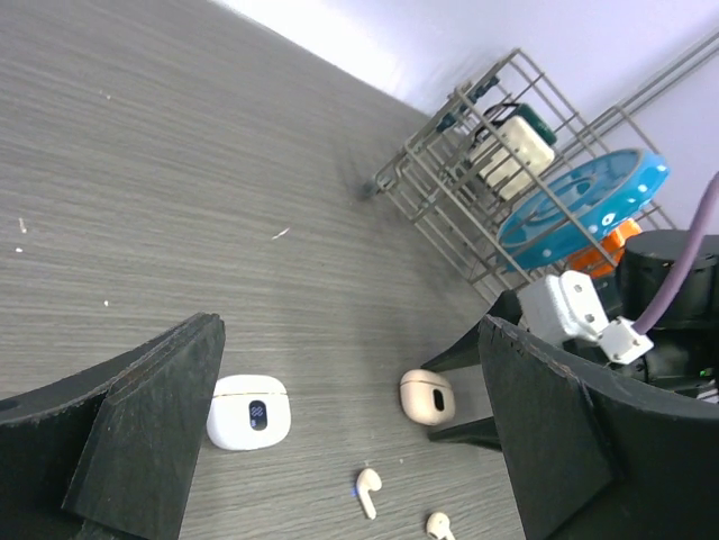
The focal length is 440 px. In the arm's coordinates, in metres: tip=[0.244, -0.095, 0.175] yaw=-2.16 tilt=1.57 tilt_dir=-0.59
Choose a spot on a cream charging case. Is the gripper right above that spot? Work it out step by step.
Cream charging case: at (248, 419)
Where the gripper would land: (187, 453)
Offset right in the image: about 0.025 m
Offset up in the image: about 0.019 m
Image right, in the arm's axes = (cos(yaw), sin(yaw)) = (cos(-2.16), sin(-2.16)) = (-0.556, -0.831)
Image up, in the arm's axes = (-sin(yaw), cos(yaw)) = (0.831, -0.556)
Move = offset right * image right + offset up * image up = 0.025 * (-0.556, -0.831) + 0.019 * (0.831, -0.556) = (0.002, -0.031) m
New position = tip + move = (0.244, -0.095) + (0.002, -0.031) = (0.246, -0.126) m
Distance to move = sqrt(0.002^2 + (-0.031)^2) = 0.031 m
Lined up (within 0.02 m)? 0.031 >= 0.02, so no
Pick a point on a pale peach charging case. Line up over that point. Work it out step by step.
Pale peach charging case: at (425, 390)
Where the gripper would land: (187, 453)
Offset right in the image: about 0.174 m
Offset up in the image: about 0.076 m
Image right, in the arm's axes = (cos(yaw), sin(yaw)) = (cos(-2.16), sin(-2.16)) = (-0.556, -0.831)
Image up, in the arm's axes = (-sin(yaw), cos(yaw)) = (0.831, -0.556)
Move = offset right * image right + offset up * image up = 0.174 * (-0.556, -0.831) + 0.076 * (0.831, -0.556) = (-0.034, -0.187) m
New position = tip + move = (0.244, -0.095) + (-0.034, -0.187) = (0.210, -0.282) m
Distance to move = sqrt((-0.034)^2 + (-0.187)^2) = 0.190 m
Already lined up (within 0.02 m)? 0.190 >= 0.02, so no
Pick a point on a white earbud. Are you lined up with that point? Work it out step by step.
White earbud: at (367, 480)
Where the gripper would land: (187, 453)
Offset right in the image: about 0.123 m
Offset up in the image: about 0.000 m
Image right, in the arm's axes = (cos(yaw), sin(yaw)) = (cos(-2.16), sin(-2.16)) = (-0.556, -0.831)
Image up, in the arm's axes = (-sin(yaw), cos(yaw)) = (0.831, -0.556)
Move = offset right * image right + offset up * image up = 0.123 * (-0.556, -0.831) + 0.000 * (0.831, -0.556) = (-0.068, -0.102) m
New position = tip + move = (0.244, -0.095) + (-0.068, -0.102) = (0.176, -0.197) m
Distance to move = sqrt((-0.068)^2 + (-0.102)^2) = 0.123 m
Lined up (within 0.02 m)? 0.123 >= 0.02, so no
